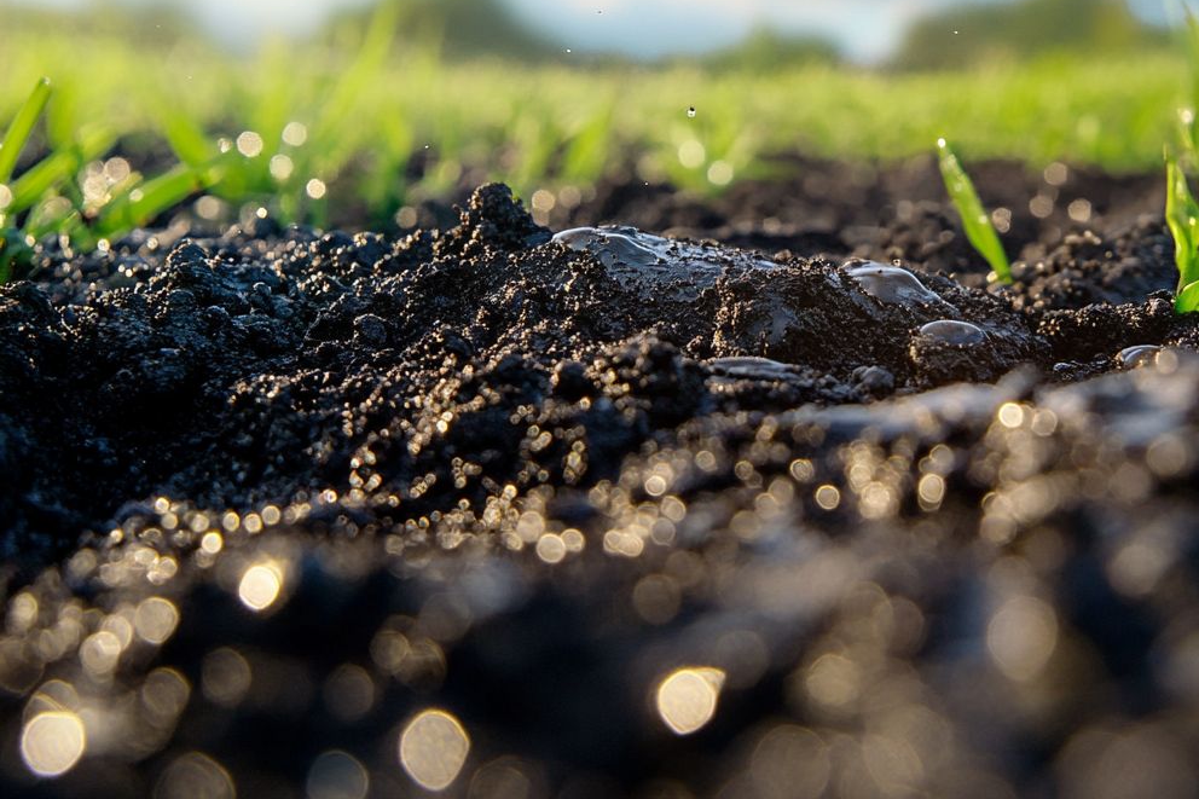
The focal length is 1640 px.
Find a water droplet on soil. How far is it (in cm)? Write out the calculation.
Position in the image: (893, 285)
Edges: (847, 271), (949, 305)
Size in the image = √((949 − 847)² + (305 − 271)²) = 108 px
Real size ≈ 1.8 cm
Distance from the camera = focal length × real size ÷ size in the image = 1640 × 1.8 ÷ 108 = 27.3 cm
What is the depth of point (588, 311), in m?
0.267
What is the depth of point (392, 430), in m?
0.238
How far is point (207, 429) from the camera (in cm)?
25.4
